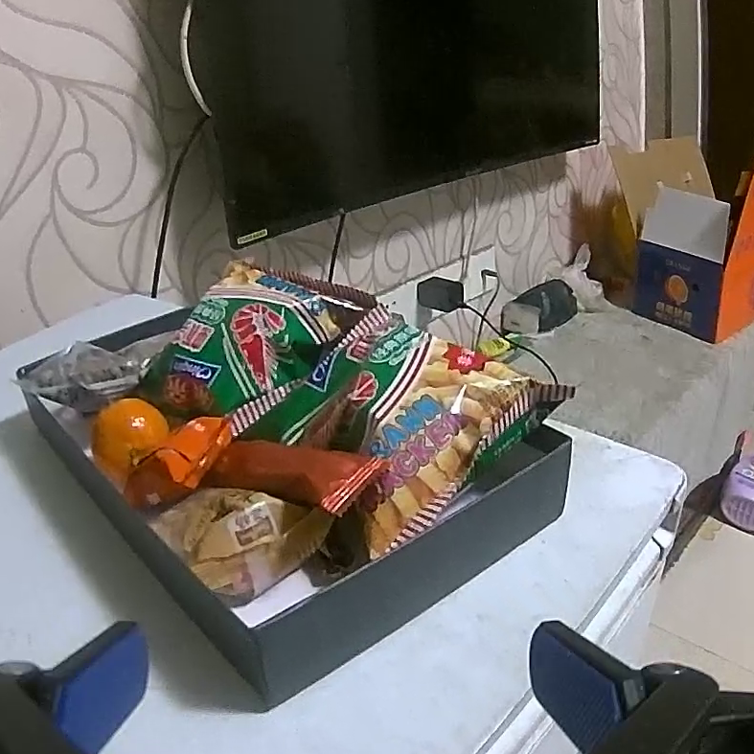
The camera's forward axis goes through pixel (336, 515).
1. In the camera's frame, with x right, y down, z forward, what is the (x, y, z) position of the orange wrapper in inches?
(-2.8, -0.1, 12.8)
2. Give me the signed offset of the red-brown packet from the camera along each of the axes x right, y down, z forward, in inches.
(-0.6, 0.1, 11.4)
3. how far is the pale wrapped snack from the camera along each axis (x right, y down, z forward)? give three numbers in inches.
(-1.7, 1.2, 11.1)
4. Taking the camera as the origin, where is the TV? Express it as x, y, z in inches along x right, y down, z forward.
(3.0, -22.4, 32.6)
